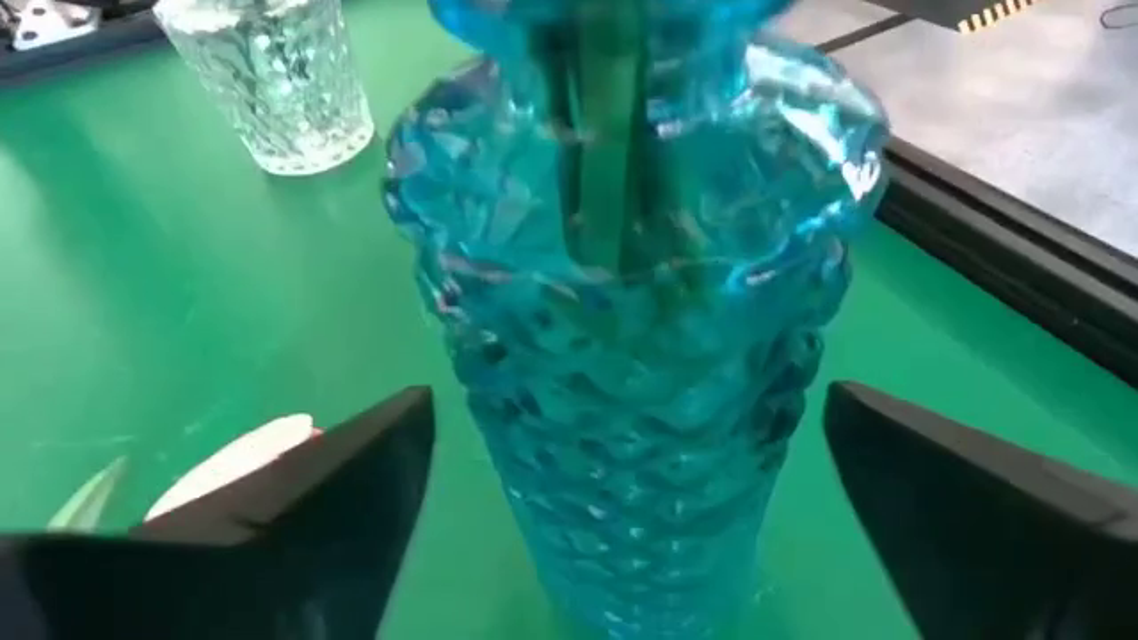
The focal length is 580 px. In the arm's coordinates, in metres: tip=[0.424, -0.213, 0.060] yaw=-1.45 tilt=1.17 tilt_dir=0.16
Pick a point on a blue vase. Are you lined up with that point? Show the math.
Blue vase: at (642, 338)
Spot straight below the gripper: (626, 547)
Offset right in the image ≈ 0.003 m
Offset up in the image ≈ -0.018 m (as if seen from straight overhead; perspective puts the point's pixel above the landing spot)
Image right, in the arm's axes = (cos(yaw), sin(yaw)) = (cos(-1.45), sin(-1.45)) = (0.121, -0.993)
Image up, in the arm's axes = (-sin(yaw), cos(yaw)) = (0.993, 0.121)
Move = offset right × image right + offset up × image up = 0.003 × (0.121, -0.993) + (-0.018) × (0.993, 0.121) = (-0.018, -0.005) m
Goal = tip + move = (0.424, -0.213) + (-0.018, -0.005) = (0.406, -0.218) m
Distance to move = √((-0.018)² + (-0.005)²) = 0.019 m
Lined up (within 0.02 m)? 0.019 < 0.02, so yes
